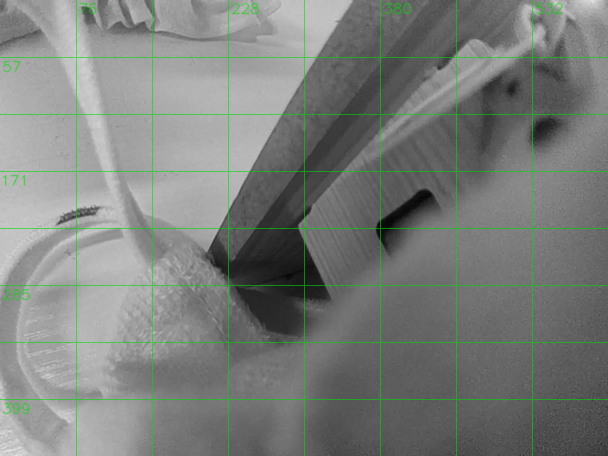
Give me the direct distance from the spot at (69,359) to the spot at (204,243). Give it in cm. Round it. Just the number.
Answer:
6
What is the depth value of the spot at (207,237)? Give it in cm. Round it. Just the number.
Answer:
11
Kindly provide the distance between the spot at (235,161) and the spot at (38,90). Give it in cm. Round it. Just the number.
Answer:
10
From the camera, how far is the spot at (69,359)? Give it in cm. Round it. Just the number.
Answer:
7
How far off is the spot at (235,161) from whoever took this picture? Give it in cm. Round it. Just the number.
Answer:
14
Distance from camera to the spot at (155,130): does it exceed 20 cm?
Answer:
nope
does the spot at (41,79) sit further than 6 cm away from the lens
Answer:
yep
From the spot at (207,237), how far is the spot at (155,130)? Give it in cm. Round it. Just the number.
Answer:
5
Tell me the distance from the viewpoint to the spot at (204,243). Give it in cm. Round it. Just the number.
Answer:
11
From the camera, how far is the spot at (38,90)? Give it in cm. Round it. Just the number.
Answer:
11
